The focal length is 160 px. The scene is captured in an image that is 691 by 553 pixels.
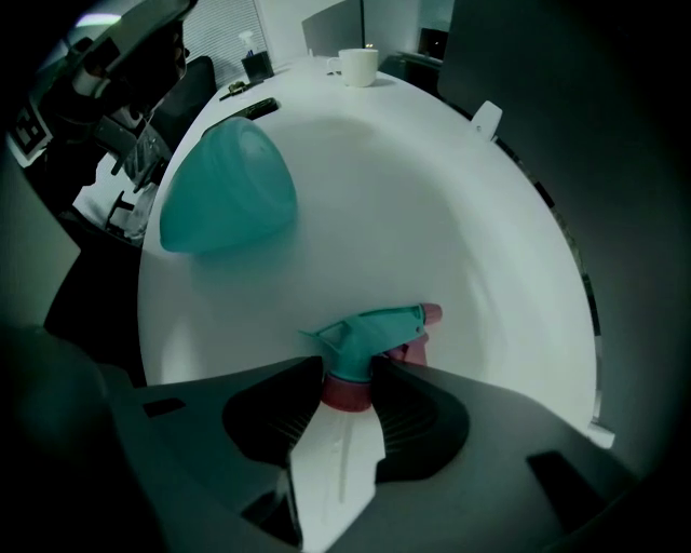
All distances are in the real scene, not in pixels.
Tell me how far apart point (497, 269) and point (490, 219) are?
5.3cm

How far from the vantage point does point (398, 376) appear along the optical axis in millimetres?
71

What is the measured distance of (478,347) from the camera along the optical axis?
99mm

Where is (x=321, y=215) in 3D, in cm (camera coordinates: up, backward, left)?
(5.5, -13.6, 2.2)

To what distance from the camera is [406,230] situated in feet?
0.417

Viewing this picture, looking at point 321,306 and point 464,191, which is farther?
point 464,191

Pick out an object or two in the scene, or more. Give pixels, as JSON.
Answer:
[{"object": "bottle", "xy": [228, 200]}]

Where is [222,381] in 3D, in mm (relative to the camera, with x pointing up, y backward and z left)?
(-40, -48, 48)

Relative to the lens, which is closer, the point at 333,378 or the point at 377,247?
the point at 333,378

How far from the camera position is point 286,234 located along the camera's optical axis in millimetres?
133

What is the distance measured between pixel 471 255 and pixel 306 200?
155 millimetres

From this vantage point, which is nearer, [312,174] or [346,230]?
[346,230]

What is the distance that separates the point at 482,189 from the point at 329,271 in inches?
7.36

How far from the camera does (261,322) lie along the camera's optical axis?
0.115 meters

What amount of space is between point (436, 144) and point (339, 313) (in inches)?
9.22

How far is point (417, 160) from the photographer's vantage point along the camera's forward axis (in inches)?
5.89

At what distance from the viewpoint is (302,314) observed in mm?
115

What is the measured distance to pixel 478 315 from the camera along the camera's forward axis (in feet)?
0.345
